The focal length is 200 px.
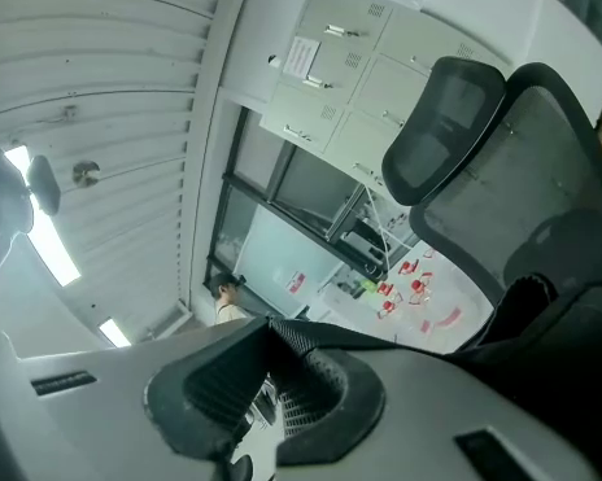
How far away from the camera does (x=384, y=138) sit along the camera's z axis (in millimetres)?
872

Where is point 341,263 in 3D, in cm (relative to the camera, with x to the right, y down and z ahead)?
(46.8, 26.8, 225.7)

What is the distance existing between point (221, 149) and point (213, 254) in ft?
6.55

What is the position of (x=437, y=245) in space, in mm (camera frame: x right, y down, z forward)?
(408, 21, 541)

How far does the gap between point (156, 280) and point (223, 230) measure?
4.917 feet

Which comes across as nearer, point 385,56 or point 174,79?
point 385,56

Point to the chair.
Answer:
(529, 162)

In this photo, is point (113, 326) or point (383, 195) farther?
point (113, 326)

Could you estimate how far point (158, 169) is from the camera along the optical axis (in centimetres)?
165.1

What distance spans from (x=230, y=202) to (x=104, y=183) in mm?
1566

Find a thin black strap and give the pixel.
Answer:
[423,349]

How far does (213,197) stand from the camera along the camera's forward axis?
7.930ft

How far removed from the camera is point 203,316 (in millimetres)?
3994

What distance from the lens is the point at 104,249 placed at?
4.971 feet

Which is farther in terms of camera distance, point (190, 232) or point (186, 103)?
point (190, 232)

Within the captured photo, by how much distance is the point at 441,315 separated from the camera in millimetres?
1101

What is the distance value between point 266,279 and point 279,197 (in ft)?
4.47

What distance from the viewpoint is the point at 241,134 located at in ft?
6.52

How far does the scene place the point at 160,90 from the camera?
3.676 ft
